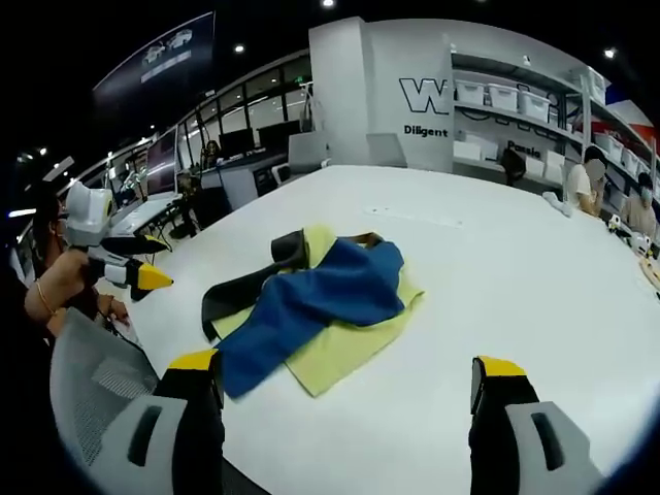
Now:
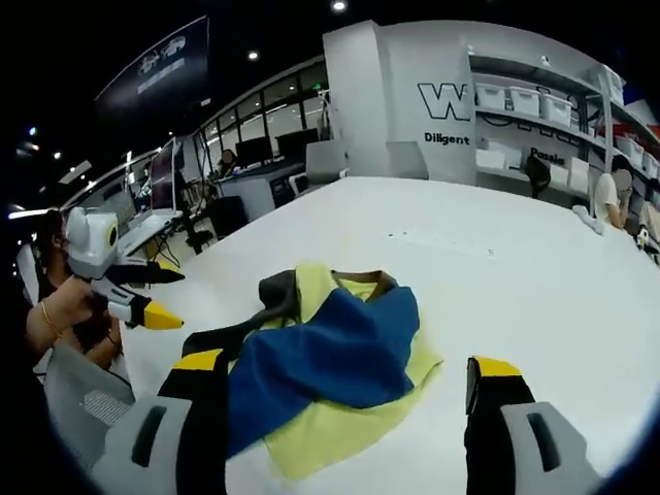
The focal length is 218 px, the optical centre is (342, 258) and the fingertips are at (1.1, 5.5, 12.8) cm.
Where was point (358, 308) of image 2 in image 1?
[358, 251]
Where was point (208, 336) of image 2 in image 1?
[227, 287]
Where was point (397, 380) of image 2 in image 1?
[391, 299]
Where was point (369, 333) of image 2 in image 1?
[367, 268]
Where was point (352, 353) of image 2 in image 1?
[355, 283]
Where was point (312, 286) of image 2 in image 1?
[318, 240]
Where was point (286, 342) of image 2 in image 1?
[301, 280]
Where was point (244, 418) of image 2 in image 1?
[268, 344]
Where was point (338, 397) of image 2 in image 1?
[347, 317]
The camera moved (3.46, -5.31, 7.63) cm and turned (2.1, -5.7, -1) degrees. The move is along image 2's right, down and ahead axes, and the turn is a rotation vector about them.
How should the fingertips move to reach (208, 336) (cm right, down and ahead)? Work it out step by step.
Match in image 1: (227, 287)
Lens distortion: too large to triangulate
Estimated depth ~ 24.1 cm
Right of the camera ~ -18.0 cm
Down from the camera ~ 10.5 cm
From the fingertips = (right, down, depth) - fingertips = (-18.0, 10.5, 24.1) - (1.1, 5.5, 12.8) = (-19.1, 5.0, 11.3) cm
Between the fingers? no
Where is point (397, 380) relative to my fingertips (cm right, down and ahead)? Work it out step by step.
Match in image 1: (391, 299)
Lens distortion: too large to triangulate
Estimated depth ~ 18.1 cm
Right of the camera ~ 5.3 cm
Down from the camera ~ 11.6 cm
From the fingertips = (right, down, depth) - fingertips = (5.3, 11.6, 18.1) - (1.1, 5.5, 12.8) = (4.2, 6.1, 5.3) cm
Between the fingers? no
